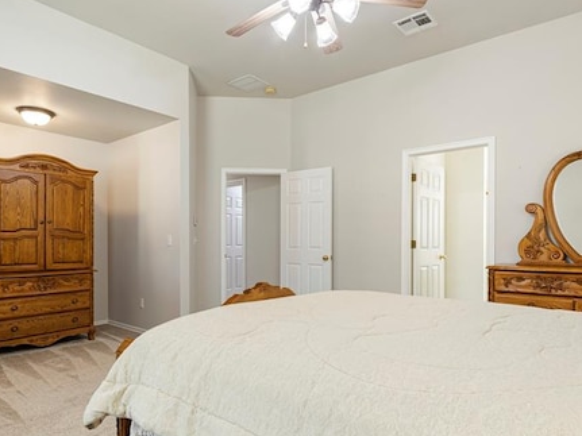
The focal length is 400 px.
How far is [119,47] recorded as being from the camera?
11.6ft

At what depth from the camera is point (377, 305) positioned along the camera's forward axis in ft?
5.47

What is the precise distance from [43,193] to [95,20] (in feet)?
5.48

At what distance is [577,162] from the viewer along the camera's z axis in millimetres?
3290

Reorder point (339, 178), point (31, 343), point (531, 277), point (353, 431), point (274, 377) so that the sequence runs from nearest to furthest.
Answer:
point (353, 431) < point (274, 377) < point (531, 277) < point (31, 343) < point (339, 178)

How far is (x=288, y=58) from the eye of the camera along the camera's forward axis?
3942 millimetres

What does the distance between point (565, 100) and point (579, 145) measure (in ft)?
1.22

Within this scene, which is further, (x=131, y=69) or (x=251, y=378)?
(x=131, y=69)

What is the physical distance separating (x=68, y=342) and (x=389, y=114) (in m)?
4.07

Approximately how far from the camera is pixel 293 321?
129cm

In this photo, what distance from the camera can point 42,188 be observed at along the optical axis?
12.4ft

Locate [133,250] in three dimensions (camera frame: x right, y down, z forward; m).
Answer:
(-1.89, 0.39, 4.65)

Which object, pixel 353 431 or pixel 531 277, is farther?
pixel 531 277

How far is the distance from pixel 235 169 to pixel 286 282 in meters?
1.53

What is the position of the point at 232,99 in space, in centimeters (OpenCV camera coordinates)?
(-72, -144, 496)

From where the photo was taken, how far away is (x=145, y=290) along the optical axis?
14.6 feet

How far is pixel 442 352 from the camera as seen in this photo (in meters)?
1.00

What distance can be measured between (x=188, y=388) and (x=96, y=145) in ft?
15.4

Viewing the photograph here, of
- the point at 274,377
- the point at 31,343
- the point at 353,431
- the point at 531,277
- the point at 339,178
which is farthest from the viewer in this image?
the point at 339,178

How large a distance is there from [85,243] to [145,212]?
72 centimetres

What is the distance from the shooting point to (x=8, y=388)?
8.82ft

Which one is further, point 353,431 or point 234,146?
point 234,146

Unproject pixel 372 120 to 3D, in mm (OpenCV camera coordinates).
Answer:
(851, -1027, 4421)
